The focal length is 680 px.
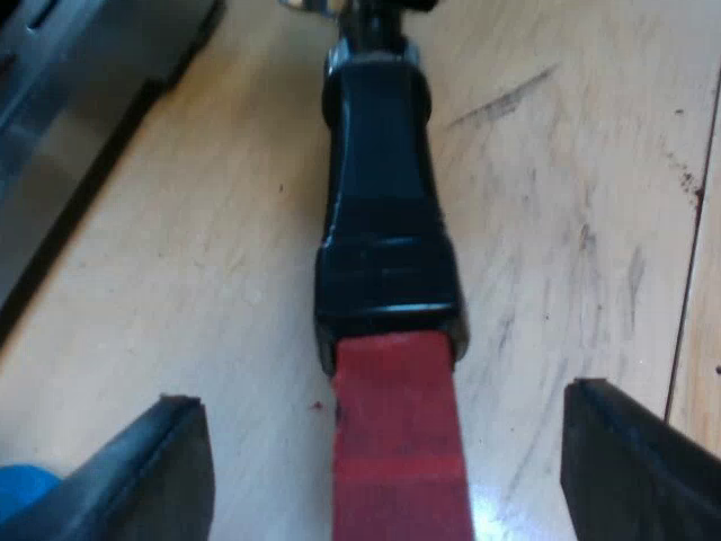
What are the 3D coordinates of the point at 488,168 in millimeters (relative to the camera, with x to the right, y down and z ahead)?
(53, -54, 307)

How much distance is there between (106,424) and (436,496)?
18.8cm

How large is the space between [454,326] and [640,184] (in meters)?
0.216

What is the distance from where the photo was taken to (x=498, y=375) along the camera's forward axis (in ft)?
0.856

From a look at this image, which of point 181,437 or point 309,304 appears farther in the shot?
point 309,304

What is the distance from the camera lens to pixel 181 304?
277 mm

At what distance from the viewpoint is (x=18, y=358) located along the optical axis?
0.874ft

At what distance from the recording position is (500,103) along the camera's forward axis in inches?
12.79

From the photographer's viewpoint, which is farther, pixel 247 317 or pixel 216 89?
pixel 216 89

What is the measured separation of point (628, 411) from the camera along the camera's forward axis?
10.1 cm

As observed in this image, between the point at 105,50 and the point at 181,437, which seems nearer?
the point at 181,437

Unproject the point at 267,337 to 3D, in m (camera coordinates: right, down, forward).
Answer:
(-0.040, 0.020, 0.269)

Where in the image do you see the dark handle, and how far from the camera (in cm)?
(383,224), 12.8 cm

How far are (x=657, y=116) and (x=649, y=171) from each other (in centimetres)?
3.3

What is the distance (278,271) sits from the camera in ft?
0.931

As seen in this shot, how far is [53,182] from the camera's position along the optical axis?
259 millimetres

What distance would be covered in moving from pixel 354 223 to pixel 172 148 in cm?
21.2

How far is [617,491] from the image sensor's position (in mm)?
98
